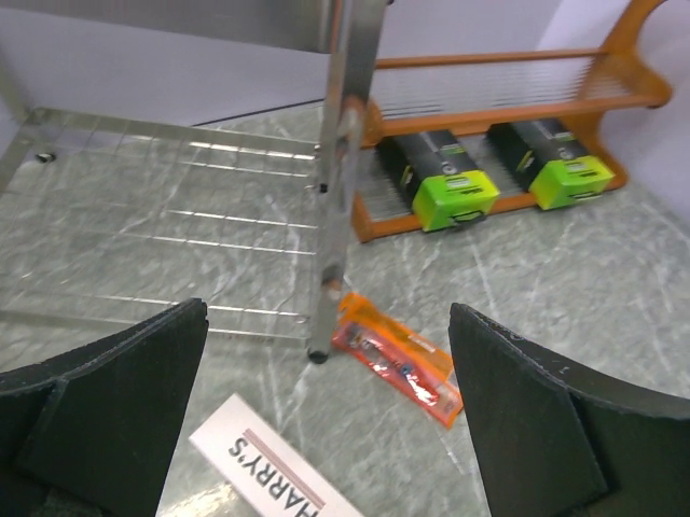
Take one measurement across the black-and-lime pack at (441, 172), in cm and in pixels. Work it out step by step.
True size ≈ 10.8 cm
Edge pixels: (404, 197), (468, 156)
Apparent size = √((468 - 404)² + (197 - 156)²) = 76 px
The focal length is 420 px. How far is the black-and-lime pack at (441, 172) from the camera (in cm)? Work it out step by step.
Distance from the camera = focal length × true size / apparent size = 420 × 10.8 / 76 = 59.7 cm
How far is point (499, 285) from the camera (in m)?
0.57
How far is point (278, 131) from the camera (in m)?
0.69
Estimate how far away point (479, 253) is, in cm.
60.1
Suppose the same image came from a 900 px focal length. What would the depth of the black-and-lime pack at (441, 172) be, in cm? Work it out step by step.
Distance from the camera = focal length × true size / apparent size = 900 × 10.8 / 76 = 127.9 cm
